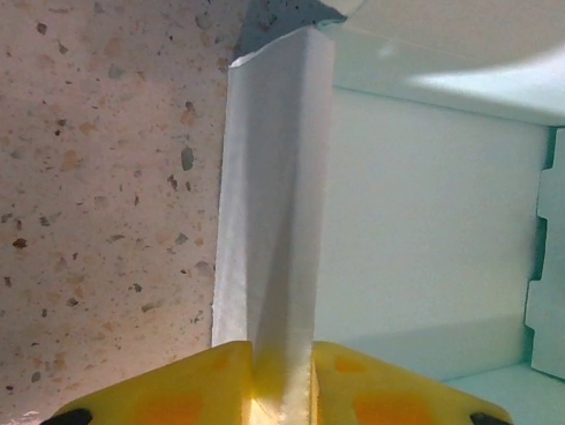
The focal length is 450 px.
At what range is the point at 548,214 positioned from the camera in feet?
0.594

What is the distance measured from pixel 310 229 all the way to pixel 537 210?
14.1 cm

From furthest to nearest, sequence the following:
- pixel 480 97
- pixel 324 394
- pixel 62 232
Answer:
pixel 480 97 > pixel 62 232 > pixel 324 394

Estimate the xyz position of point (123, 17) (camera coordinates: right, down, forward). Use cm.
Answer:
(-3.6, -4.4, 9.9)

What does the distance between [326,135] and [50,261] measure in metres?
0.067

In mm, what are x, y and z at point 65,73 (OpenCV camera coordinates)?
(-47, -30, 94)

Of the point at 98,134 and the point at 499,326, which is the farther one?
the point at 499,326

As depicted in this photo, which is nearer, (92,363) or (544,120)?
(92,363)

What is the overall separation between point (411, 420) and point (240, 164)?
2.42 inches

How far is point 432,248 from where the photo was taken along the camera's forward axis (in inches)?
6.12

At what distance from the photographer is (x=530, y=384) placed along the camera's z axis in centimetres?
17.7

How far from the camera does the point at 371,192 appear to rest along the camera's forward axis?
0.451ft

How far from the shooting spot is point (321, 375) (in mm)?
75

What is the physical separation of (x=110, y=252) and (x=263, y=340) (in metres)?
0.042

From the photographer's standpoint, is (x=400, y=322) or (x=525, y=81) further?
(x=400, y=322)

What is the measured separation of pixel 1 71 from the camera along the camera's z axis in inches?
3.49

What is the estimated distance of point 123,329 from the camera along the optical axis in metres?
0.108

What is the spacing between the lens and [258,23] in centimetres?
11.5

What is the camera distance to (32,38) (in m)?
0.090

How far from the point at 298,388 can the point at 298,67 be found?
0.195 ft

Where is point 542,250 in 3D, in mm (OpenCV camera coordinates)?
(109, 16, 189)

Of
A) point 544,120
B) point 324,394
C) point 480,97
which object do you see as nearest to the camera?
point 324,394

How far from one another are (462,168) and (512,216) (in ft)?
0.120
